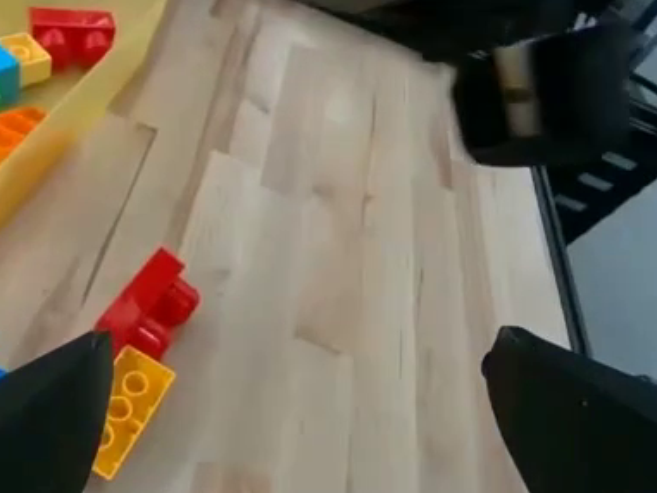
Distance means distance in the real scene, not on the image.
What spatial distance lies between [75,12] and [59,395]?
1.338 feet

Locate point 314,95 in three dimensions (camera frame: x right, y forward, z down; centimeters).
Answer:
(-1.5, 53.3, -14.3)

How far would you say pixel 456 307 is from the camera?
0.443 meters

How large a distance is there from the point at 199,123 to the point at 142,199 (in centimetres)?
9.8

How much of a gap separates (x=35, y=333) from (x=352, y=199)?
0.269 metres

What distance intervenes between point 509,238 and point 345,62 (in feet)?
0.794

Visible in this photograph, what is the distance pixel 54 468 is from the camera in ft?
0.250

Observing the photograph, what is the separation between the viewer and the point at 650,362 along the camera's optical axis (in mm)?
1991

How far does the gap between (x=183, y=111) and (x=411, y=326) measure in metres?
0.245

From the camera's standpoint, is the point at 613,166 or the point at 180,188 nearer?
the point at 180,188

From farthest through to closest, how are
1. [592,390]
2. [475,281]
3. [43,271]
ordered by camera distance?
[475,281], [43,271], [592,390]

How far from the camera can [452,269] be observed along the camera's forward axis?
46.8 cm

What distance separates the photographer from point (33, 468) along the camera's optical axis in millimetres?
70

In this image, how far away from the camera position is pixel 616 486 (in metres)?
0.079

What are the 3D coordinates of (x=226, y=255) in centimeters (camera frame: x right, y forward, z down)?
(-7.1, 37.9, 0.6)

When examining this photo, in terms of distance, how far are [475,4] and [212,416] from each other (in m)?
0.240

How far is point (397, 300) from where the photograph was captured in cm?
42.2

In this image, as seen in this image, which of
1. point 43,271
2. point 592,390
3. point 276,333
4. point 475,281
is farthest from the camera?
point 475,281

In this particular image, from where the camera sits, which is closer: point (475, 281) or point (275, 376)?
point (275, 376)

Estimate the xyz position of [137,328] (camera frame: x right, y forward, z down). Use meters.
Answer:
(-0.105, 0.293, 0.045)

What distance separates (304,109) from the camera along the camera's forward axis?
0.513m

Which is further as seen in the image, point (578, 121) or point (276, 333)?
point (276, 333)

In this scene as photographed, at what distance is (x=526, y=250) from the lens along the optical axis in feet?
1.726
